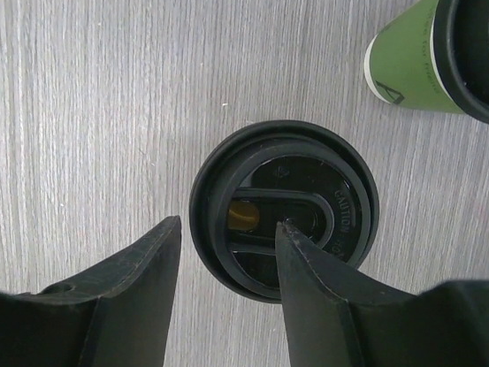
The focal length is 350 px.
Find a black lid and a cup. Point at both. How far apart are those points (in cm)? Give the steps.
Black lid: at (276, 172), depth ≈ 15.8 cm
Cup: at (442, 57), depth ≈ 15.6 cm
Offset across the image ≈ 9.2 cm
Depth offset = 15.8 − 15.6 = 0.2 cm
Straight-line distance = √(offset across the image² + depth offset²) = √(9.2² + 0.2²) = 9.2 cm
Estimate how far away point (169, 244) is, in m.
0.122
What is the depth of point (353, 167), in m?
0.162
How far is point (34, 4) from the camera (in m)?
0.234
